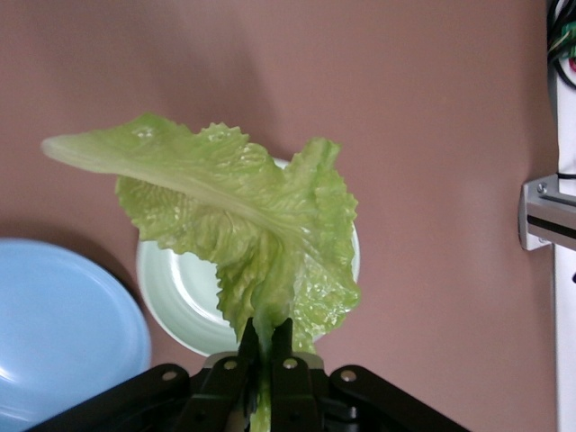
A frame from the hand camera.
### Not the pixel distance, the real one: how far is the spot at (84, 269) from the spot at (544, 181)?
approx. 0.466m

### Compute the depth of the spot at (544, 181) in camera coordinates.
approx. 0.371m

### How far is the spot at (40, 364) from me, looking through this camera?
approx. 0.323m

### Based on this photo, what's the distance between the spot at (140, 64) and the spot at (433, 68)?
approx. 0.257m

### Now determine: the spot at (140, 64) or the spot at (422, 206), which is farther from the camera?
the spot at (422, 206)

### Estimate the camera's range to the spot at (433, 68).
approx. 0.322m

